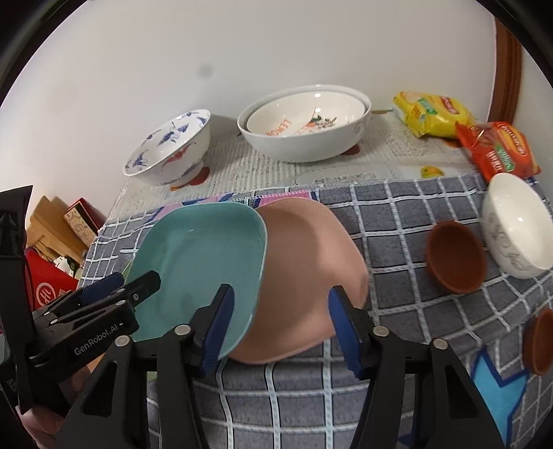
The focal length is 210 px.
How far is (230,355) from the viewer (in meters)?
0.142

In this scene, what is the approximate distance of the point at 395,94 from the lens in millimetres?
317

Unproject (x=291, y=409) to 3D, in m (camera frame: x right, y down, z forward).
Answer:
(0.009, 0.139, 0.128)

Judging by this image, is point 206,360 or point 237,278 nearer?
point 206,360

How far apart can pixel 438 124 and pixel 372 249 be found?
25.6 cm

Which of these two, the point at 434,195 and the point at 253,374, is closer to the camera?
the point at 253,374

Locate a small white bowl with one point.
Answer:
(515, 225)

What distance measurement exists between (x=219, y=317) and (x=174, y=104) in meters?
0.435

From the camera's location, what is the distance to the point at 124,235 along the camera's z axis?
0.295 meters

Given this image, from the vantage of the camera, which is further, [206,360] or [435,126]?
[435,126]

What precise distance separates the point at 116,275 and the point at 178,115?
13.64 inches

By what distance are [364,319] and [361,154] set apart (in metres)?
0.266

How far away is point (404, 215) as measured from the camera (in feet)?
0.664

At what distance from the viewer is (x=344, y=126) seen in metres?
0.208

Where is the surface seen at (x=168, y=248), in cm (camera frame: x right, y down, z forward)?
(-11.9, 1.4, 20.3)

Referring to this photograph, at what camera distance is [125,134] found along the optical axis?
14.26 inches

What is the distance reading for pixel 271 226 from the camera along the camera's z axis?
218 millimetres

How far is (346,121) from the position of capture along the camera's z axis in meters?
0.295
